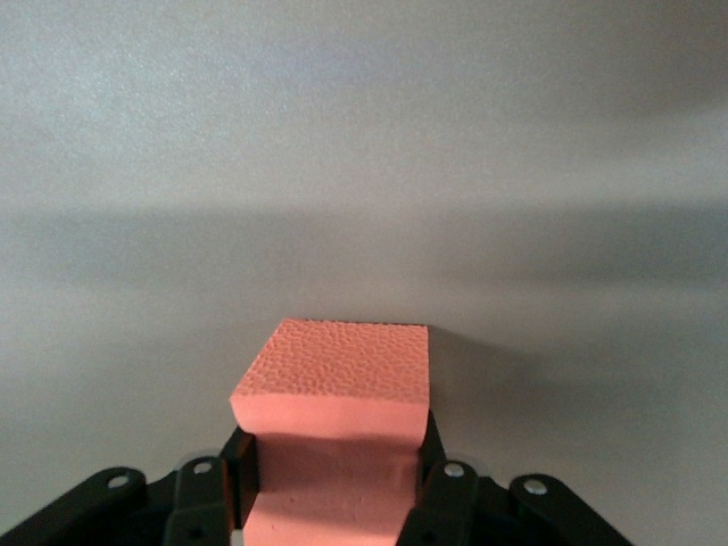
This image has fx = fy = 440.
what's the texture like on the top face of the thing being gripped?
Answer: it has a bumpy, pebbled texture.
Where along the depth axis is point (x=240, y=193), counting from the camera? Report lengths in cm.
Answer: about 16.8 cm
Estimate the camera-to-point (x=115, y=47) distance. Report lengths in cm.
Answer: about 15.7 cm
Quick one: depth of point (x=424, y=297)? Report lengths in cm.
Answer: about 17.4 cm
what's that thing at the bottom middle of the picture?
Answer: it's a pinkish-orange block held between the gripper's black fingers.
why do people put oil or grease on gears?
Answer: it cuts down friction so the gears run smoothly and wear out more slowly.
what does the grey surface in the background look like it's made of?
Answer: probably metal, with a dull sheen
